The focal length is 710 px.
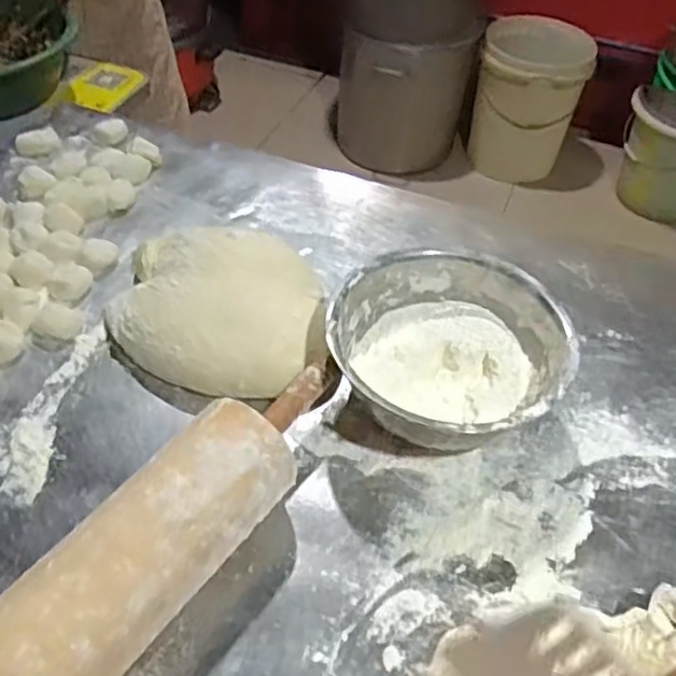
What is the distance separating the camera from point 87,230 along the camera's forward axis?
2.153 feet

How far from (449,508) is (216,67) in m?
1.445

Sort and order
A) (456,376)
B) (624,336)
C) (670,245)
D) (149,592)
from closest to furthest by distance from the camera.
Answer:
1. (149,592)
2. (456,376)
3. (624,336)
4. (670,245)

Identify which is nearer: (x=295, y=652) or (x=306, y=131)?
(x=295, y=652)

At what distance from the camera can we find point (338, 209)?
2.358ft

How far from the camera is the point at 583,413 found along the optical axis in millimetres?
582

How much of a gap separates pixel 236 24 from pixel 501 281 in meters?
1.334

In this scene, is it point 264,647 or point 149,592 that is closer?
point 149,592

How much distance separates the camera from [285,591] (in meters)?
0.478

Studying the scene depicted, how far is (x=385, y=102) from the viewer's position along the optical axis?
60.80 inches

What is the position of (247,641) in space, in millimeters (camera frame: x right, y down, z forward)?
(-58, 194, 456)

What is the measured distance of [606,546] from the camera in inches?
20.05

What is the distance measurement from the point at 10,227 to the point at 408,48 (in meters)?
1.058

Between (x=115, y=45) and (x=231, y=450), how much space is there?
707mm

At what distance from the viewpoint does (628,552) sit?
0.506 m

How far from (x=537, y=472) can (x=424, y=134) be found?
1.243m

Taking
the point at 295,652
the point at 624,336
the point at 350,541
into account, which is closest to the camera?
the point at 295,652

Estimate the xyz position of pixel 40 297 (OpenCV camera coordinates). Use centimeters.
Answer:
(-25.1, -3.4, 59.9)

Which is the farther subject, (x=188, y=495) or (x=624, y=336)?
(x=624, y=336)

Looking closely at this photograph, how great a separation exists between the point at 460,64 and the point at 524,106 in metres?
0.177

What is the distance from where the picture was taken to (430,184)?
1766 mm

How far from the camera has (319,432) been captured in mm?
557

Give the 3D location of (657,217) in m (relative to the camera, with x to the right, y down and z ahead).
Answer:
(0.762, -0.286, 1.697)
